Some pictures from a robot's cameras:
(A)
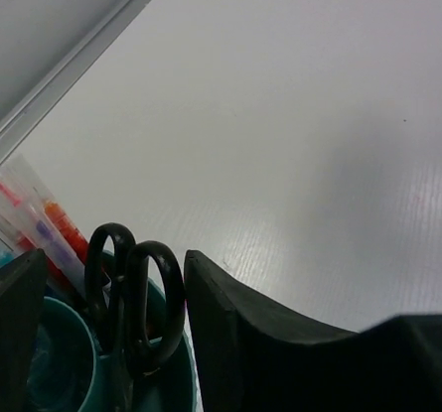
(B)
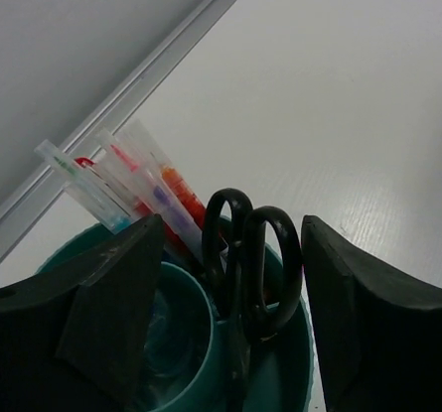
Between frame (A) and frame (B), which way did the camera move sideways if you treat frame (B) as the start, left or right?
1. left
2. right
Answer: 2
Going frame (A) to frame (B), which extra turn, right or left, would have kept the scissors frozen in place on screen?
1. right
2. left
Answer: 1
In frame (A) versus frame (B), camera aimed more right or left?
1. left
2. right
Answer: 2
